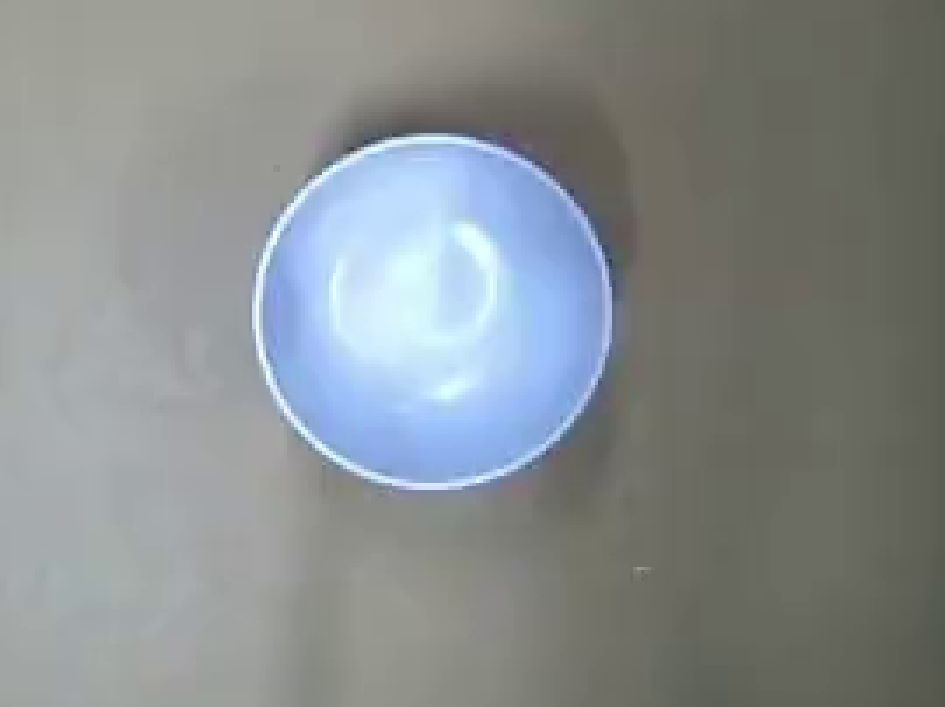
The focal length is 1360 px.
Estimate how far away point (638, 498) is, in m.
0.579
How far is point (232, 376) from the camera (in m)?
0.573
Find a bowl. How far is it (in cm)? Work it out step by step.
Pixel: (435, 313)
Edges: (253, 311), (614, 311)
Size in the image = 614 − 253 = 361 px
Physical size ≈ 13.9 cm
Distance = focal length × physical size ÷ size in the image = 1360 × 13.9 ÷ 361 = 52.4 cm
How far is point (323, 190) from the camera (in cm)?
52.8
